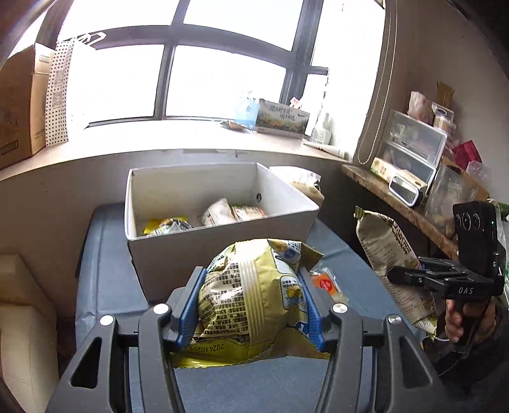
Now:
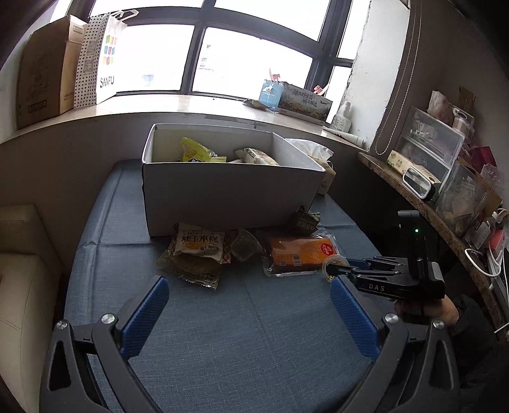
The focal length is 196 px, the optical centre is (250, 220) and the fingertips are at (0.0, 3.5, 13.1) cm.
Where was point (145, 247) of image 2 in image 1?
[144, 313]
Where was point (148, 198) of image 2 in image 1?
[140, 271]
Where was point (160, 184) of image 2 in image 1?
[150, 258]
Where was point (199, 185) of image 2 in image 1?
[191, 251]
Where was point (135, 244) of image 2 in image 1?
[134, 312]
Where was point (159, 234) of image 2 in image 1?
[156, 297]
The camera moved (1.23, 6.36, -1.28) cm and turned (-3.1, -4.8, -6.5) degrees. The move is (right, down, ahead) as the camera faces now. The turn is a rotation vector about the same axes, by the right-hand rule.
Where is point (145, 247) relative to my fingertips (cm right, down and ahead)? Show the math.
In image 1: (144, 313)
Lens distortion: too large to triangulate
Depth ~ 25.2 cm
Right of the camera ~ -15.3 cm
Down from the camera ~ 3.9 cm
Offset = (right, down, depth) - fingertips = (-15.3, 3.9, 25.2) - (0.0, 3.5, 13.1) = (-15.3, 0.4, 12.1) cm
Between the fingers? no
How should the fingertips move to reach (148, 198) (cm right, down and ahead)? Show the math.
In image 1: (140, 271)
Lens distortion: too large to triangulate
Depth ~ 22.7 cm
Right of the camera ~ -13.2 cm
Down from the camera ~ -2.9 cm
Offset = (right, down, depth) - fingertips = (-13.2, -2.9, 22.7) - (0.0, 3.5, 13.1) = (-13.2, -6.4, 9.6) cm
Between the fingers? no
